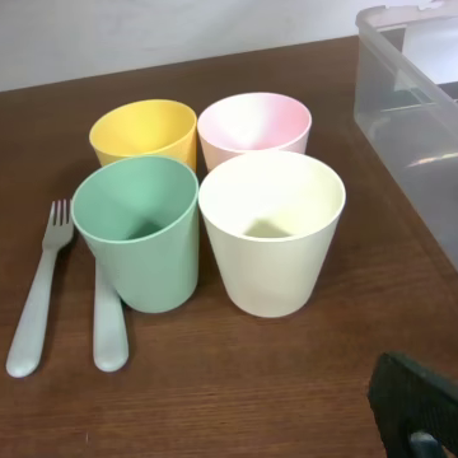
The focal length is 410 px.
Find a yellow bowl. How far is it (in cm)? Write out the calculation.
Position in the image: (149, 126)
Opposite edges: (92, 129), (195, 136)
Apparent span = sqrt((195 - 92)^2 + (136 - 129)^2) = 103 px
True span: about 7.9 cm
Distance = focal length * true span / apparent span = 410 * 7.9 / 103 = 31.4 cm
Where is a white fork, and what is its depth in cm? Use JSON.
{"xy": [28, 339], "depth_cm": 27.2}
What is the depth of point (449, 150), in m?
0.247
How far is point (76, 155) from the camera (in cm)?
44.4
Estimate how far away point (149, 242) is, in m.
0.216
